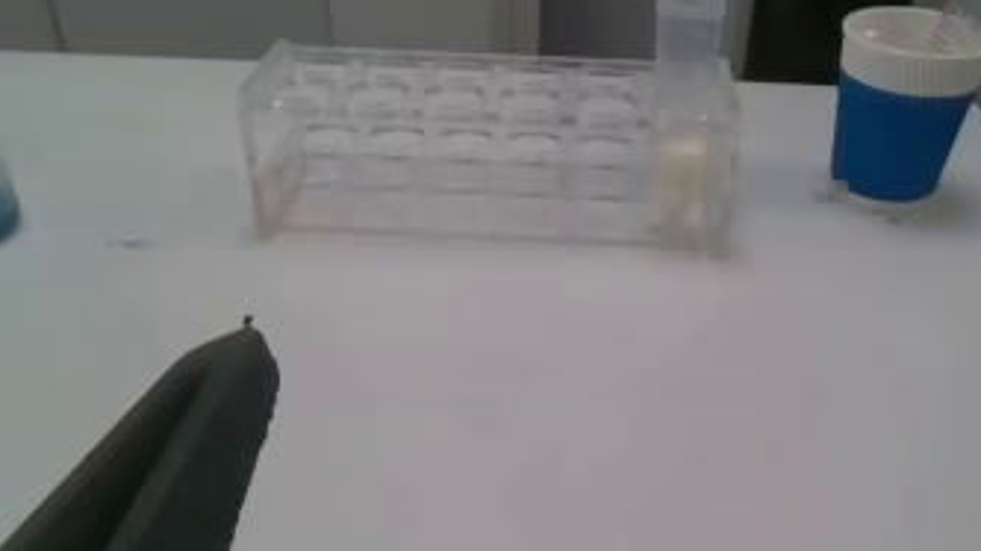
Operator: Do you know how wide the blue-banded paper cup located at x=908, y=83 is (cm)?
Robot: 6.6 cm.
